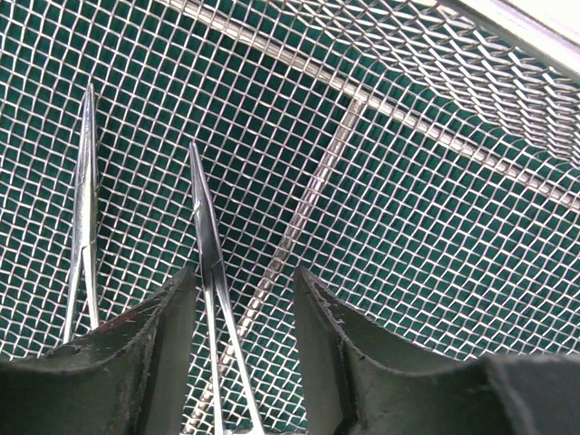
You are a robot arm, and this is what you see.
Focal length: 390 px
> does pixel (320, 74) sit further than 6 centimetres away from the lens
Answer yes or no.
Yes
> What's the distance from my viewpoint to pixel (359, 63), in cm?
13.8
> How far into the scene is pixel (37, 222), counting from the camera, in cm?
14.1
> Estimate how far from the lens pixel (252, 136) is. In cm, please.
14.2
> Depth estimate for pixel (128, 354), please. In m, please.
0.066
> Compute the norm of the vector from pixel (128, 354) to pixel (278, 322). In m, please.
0.103
